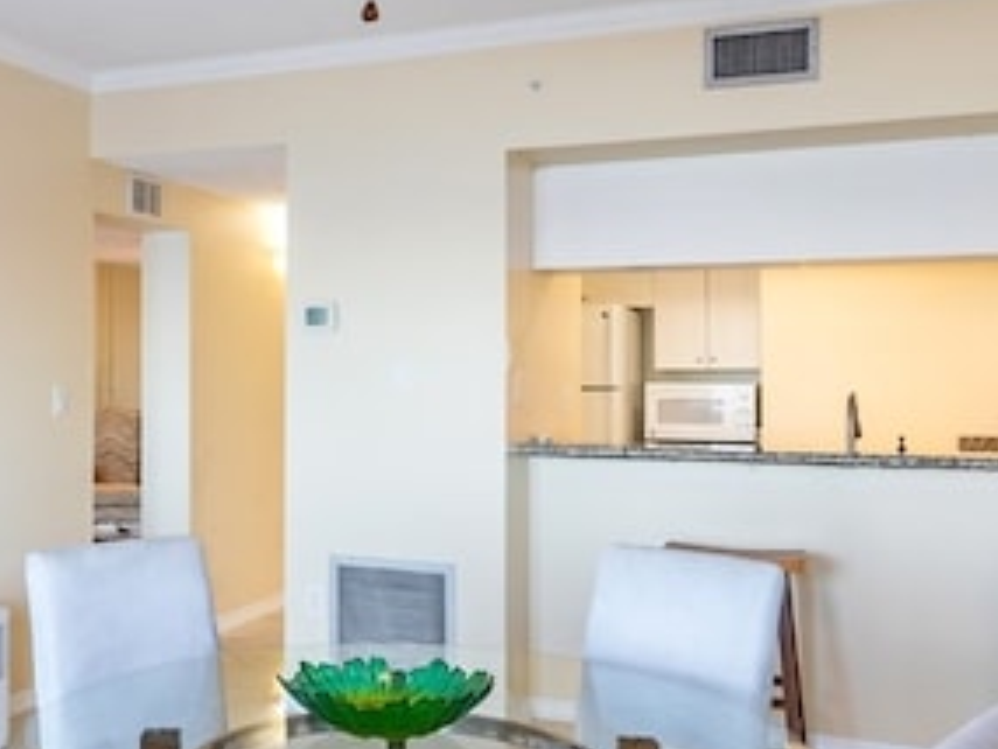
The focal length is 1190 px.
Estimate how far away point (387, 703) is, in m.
1.786
